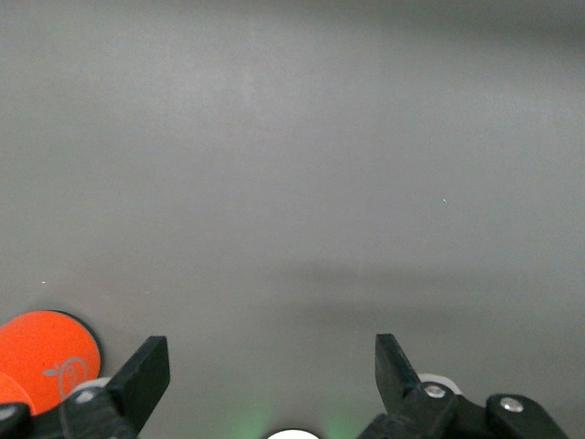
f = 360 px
- camera-to-spot at (271, 70) distance: 57.2 cm
- depth to the orange cylinder seen at (46, 358): 53.4 cm
- which nearer the spot at (186, 73) vs the spot at (493, 325): the spot at (186, 73)
- distance camera to the spot at (81, 364): 58.7 cm
- distance camera to the spot at (100, 241): 61.5 cm
- the spot at (219, 376) depth estimate: 66.4 cm
